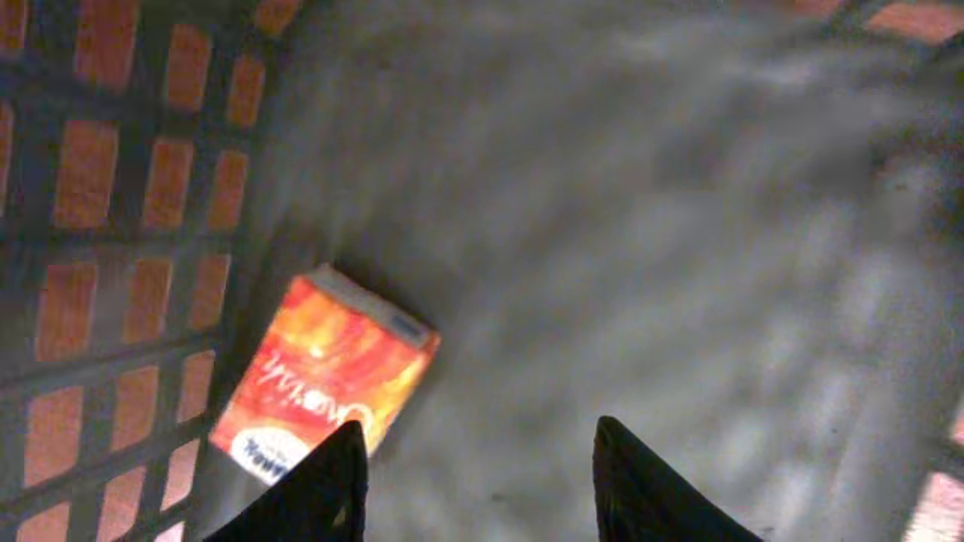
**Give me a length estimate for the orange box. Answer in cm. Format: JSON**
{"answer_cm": 7.6}

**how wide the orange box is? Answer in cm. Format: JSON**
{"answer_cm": 5.2}

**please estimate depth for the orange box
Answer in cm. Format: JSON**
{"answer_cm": 16.3}

